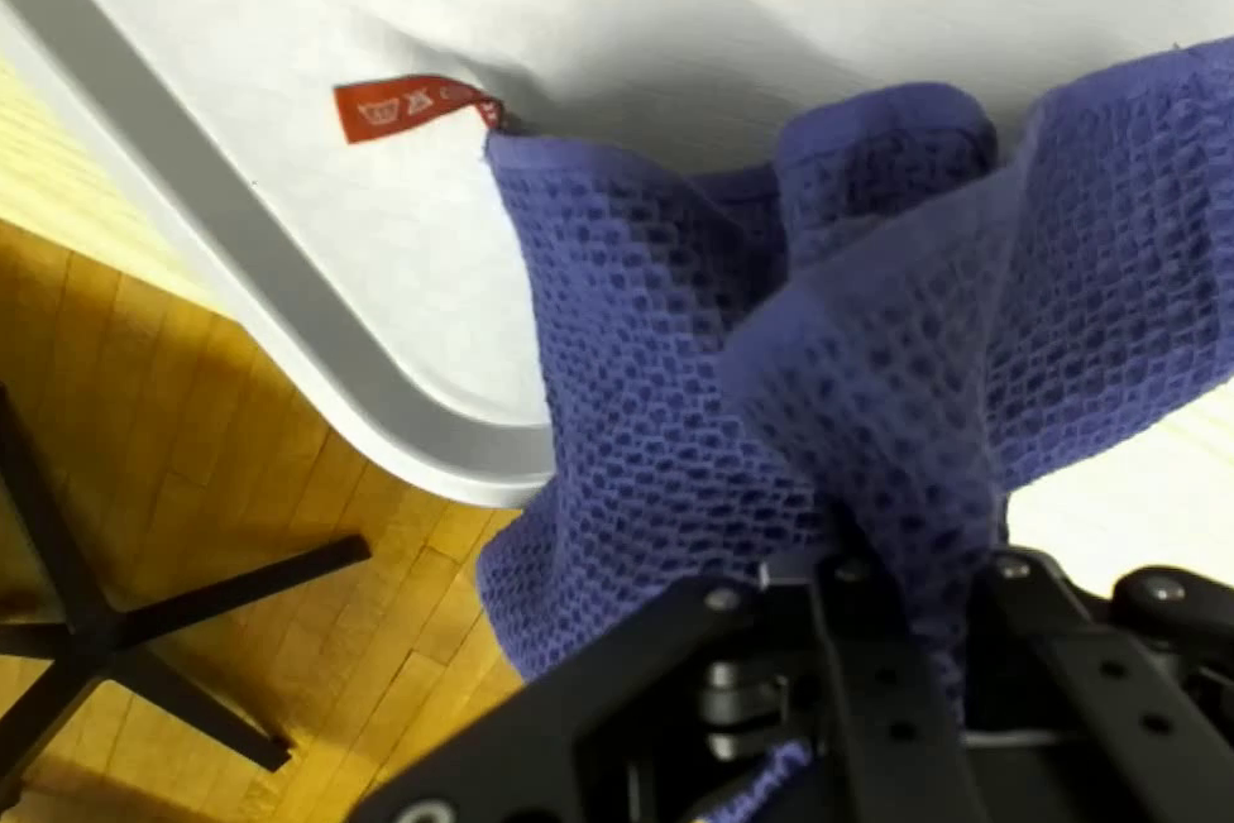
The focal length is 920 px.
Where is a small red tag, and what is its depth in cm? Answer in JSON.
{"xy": [391, 105], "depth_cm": 22.8}
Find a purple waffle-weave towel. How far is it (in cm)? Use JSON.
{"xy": [874, 324], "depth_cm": 13.5}
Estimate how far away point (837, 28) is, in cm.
20.9
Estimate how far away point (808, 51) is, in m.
0.21
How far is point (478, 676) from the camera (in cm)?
142.7
